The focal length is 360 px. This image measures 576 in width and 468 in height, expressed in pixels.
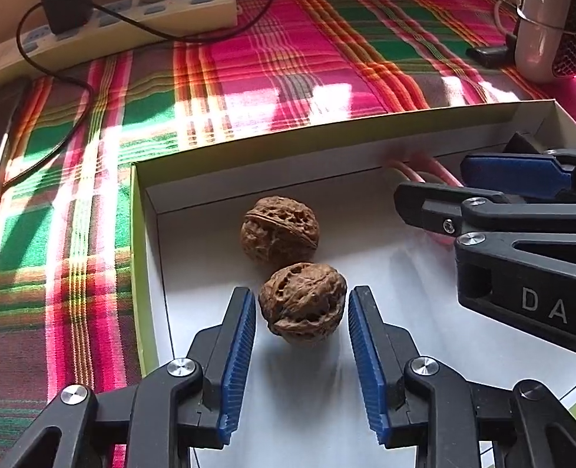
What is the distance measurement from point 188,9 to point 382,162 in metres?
0.213

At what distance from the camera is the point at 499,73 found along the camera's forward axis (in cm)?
25.2

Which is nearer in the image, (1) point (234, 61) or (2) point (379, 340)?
(2) point (379, 340)

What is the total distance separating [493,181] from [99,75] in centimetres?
28.1

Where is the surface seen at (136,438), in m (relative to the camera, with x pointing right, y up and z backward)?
(-0.029, -0.040, -0.058)

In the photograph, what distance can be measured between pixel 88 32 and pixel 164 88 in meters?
0.113

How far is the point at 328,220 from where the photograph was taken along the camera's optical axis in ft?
0.531

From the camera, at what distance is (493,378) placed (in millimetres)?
122

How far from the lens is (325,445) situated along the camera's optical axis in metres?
0.111

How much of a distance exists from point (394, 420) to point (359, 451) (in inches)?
2.16

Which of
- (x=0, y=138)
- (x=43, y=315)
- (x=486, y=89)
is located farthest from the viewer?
(x=486, y=89)

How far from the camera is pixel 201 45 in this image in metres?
0.257

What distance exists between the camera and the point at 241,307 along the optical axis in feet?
0.354

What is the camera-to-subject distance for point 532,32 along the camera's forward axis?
210 millimetres

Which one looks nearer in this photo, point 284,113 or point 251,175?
point 251,175

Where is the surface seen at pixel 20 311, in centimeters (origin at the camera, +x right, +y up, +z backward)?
(-12.6, -3.9, -13.4)

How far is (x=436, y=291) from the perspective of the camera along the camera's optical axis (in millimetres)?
143

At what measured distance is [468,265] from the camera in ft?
0.257

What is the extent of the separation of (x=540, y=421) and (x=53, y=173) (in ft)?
0.789

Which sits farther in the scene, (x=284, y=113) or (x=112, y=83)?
(x=112, y=83)

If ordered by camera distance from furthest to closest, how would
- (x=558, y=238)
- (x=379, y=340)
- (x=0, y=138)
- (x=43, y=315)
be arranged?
(x=0, y=138) → (x=43, y=315) → (x=379, y=340) → (x=558, y=238)

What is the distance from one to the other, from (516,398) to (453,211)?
2.64 inches

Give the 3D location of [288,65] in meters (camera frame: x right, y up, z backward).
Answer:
(0.000, 0.119, -0.239)
